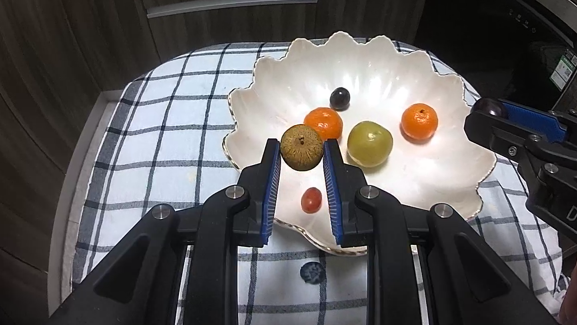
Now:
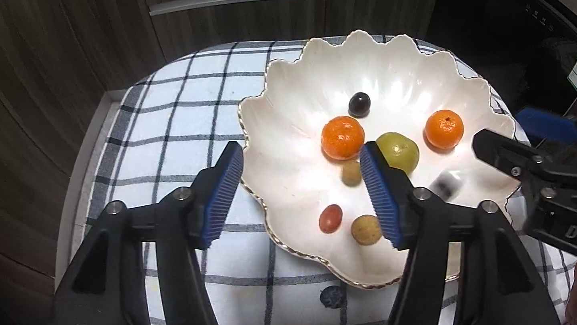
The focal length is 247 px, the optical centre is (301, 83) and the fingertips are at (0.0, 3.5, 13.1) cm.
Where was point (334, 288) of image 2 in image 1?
[313, 263]
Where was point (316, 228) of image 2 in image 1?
[298, 207]
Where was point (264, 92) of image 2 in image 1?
[252, 85]
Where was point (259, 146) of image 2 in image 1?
[247, 131]
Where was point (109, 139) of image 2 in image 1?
[109, 128]
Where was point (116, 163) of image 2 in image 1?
[115, 150]
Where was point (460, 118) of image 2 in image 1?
[434, 111]
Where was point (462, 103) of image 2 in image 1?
[437, 98]
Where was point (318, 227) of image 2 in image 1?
[300, 206]
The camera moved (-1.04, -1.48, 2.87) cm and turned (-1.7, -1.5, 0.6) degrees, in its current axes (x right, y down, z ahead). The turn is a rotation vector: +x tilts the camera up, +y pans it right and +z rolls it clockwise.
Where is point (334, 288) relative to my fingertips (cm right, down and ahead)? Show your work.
In image 1: (313, 263)
Lens distortion: too large to triangulate
Estimated depth ~ 14.5 cm
Right of the camera ~ 2.6 cm
Down from the camera ~ 16.4 cm
From the fingertips = (right, down, depth) - fingertips = (2.6, 16.4, 14.5) - (0.0, 3.5, 13.1) = (2.6, 12.9, 1.4) cm
Would closing now pinch that exact spot? no
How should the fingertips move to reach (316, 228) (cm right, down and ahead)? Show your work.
In image 1: (298, 207)
Lens distortion: too large to triangulate
Estimated depth ~ 17.9 cm
Right of the camera ~ 1.2 cm
Down from the camera ~ 12.0 cm
From the fingertips = (right, down, depth) - fingertips = (1.2, 12.0, 17.9) - (0.0, 3.5, 13.1) = (1.2, 8.5, 4.8) cm
Would closing now pinch that exact spot? no
